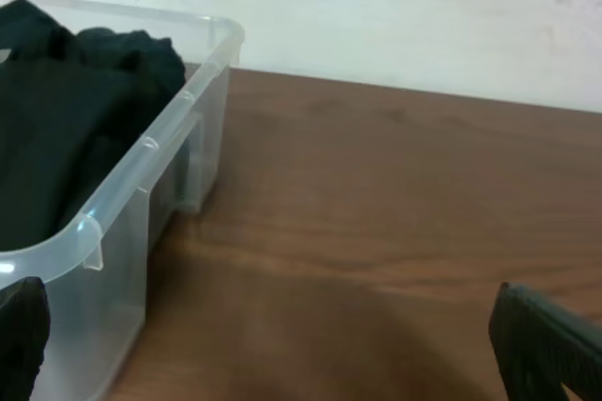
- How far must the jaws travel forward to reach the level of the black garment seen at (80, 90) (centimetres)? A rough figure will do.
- I'd say 15 centimetres.
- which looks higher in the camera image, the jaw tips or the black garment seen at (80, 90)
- The black garment seen at (80, 90) is higher in the camera image.
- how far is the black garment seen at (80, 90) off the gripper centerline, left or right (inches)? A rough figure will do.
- Just about 4 inches left.
